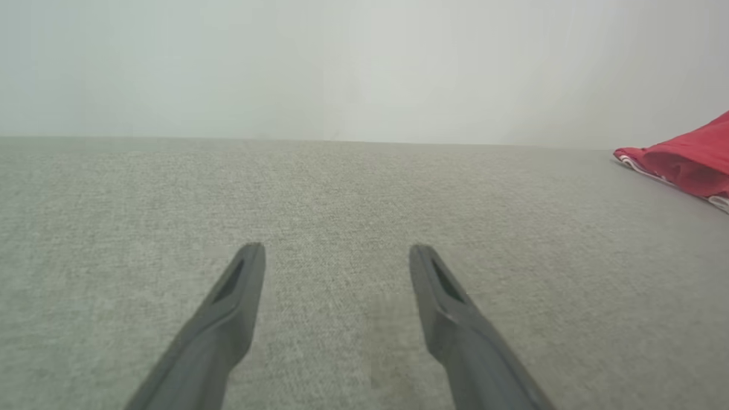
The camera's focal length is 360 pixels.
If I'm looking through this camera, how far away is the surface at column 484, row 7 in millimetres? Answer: 493 millimetres
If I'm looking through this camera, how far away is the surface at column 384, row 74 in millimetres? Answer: 478 millimetres
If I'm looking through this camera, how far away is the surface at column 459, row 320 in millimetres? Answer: 77 millimetres
